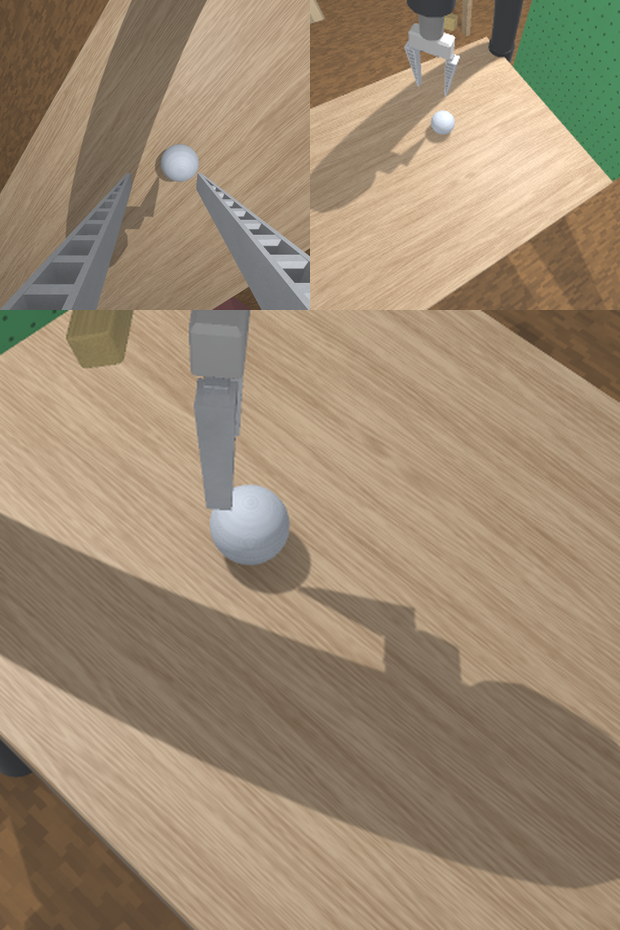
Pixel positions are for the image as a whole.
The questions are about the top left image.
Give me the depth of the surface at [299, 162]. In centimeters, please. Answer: roughly 27.2 centimeters
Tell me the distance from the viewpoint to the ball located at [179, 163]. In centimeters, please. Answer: roughly 21.8 centimeters
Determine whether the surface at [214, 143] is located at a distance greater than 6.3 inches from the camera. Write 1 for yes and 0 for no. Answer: 1
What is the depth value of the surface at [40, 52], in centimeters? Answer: roughly 95.8 centimeters
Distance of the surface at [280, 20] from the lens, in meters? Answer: roughly 0.215 meters
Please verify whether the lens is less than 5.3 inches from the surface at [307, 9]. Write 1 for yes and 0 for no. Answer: 0
